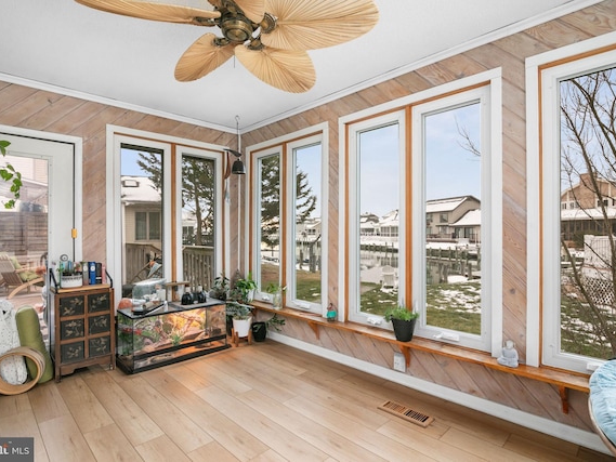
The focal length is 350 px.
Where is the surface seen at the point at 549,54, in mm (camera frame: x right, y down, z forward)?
(1528, -1117, 2240)

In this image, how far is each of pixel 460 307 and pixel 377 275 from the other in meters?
0.77

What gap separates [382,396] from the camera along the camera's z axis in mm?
2733

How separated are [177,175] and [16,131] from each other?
1.47 metres

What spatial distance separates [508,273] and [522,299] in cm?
18

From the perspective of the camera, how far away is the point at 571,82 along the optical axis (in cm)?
225

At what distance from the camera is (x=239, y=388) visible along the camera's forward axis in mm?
2865

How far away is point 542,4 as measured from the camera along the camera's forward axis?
2140 mm

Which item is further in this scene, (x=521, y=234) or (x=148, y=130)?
(x=148, y=130)

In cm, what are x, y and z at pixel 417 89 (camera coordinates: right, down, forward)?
(89, -116, 289)

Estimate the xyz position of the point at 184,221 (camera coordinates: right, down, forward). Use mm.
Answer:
(-1470, -117, 4184)

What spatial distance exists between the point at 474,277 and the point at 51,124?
3935mm

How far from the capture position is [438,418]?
2.42 metres

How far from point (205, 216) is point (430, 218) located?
2735mm

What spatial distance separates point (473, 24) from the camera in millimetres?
2348

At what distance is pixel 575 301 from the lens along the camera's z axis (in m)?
2.25

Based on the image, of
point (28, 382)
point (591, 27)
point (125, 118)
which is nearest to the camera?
point (591, 27)

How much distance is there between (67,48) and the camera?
2601mm

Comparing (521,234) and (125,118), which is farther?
(125,118)

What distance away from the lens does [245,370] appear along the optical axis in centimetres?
325

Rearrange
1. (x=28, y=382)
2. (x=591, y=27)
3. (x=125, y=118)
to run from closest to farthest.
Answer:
(x=591, y=27) → (x=28, y=382) → (x=125, y=118)

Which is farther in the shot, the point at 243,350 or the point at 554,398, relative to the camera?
the point at 243,350

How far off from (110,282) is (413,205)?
9.42 feet
